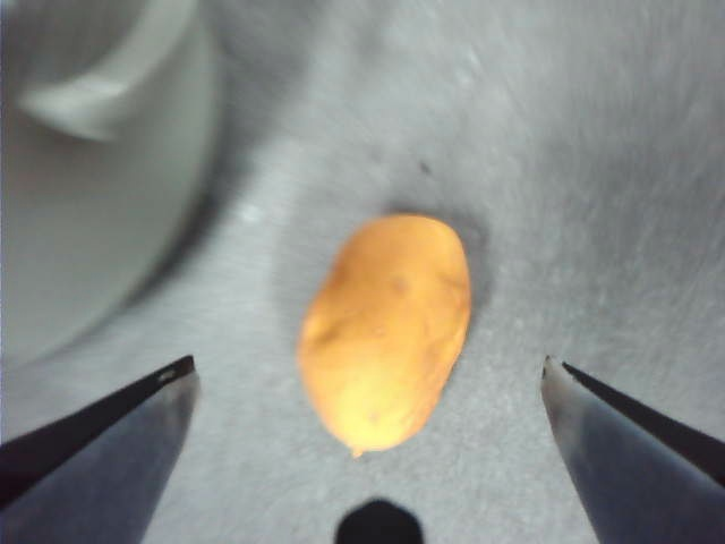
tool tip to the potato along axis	1.9 inches
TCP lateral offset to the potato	0.2 inches right
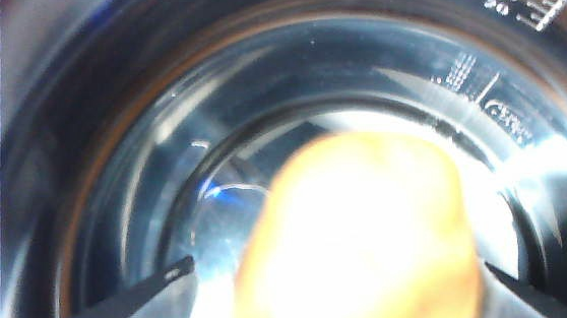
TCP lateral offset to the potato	0.2 inches right
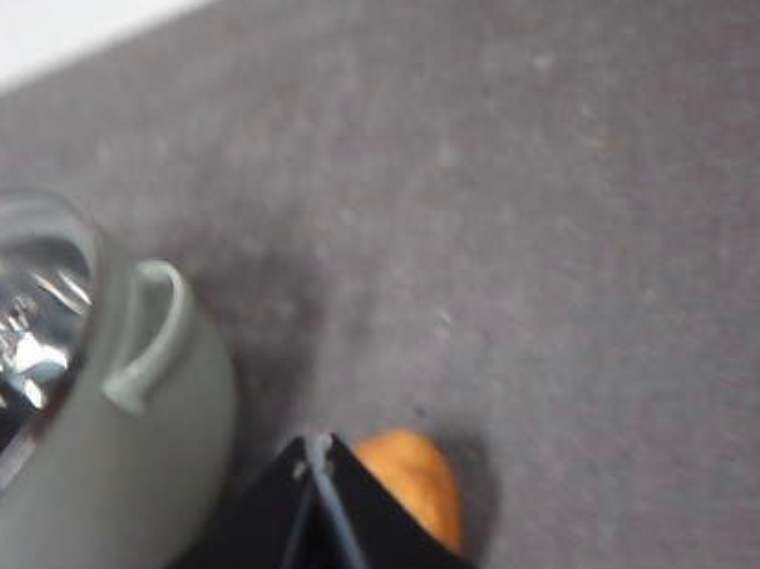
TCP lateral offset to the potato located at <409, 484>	1.5 inches right
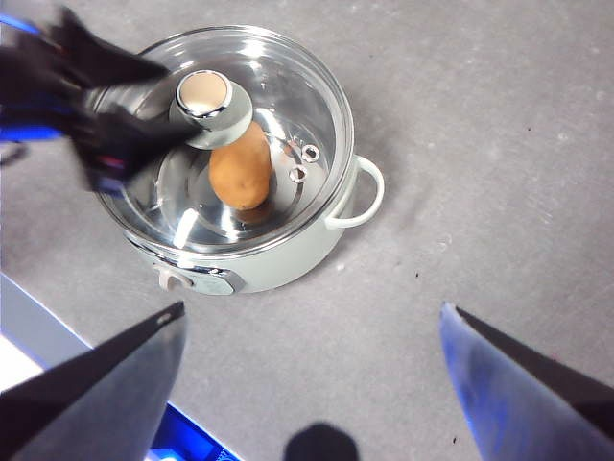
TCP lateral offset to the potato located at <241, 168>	2.8 inches left
